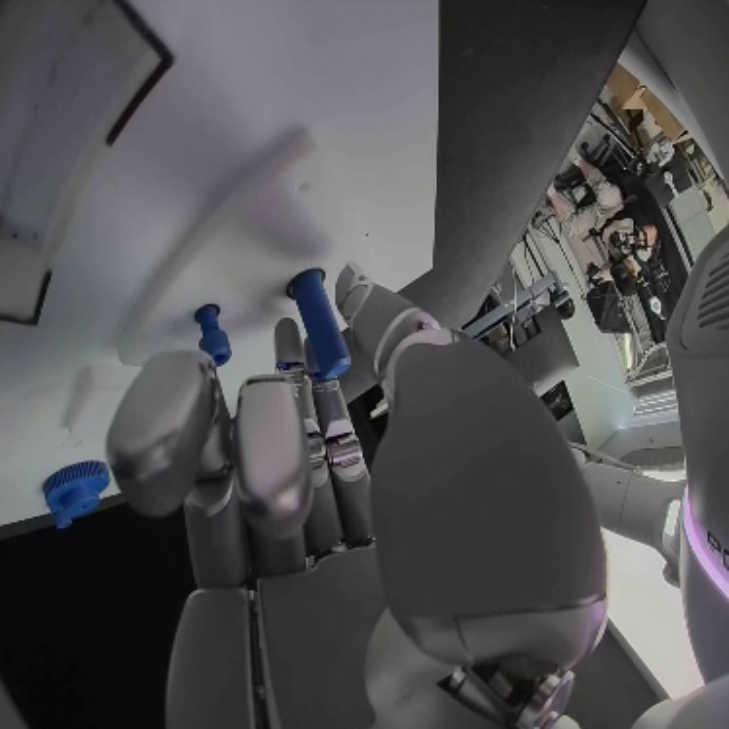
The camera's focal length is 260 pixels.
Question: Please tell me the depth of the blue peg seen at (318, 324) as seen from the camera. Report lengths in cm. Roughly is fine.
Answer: 12

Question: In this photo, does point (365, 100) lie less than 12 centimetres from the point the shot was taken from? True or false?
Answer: true

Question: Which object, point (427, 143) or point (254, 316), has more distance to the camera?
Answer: point (254, 316)

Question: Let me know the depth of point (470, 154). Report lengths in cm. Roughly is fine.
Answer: 13

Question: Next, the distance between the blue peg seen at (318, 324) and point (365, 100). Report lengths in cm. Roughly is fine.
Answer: 8

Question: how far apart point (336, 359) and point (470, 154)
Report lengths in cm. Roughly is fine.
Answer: 12

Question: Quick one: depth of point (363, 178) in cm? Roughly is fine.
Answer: 11

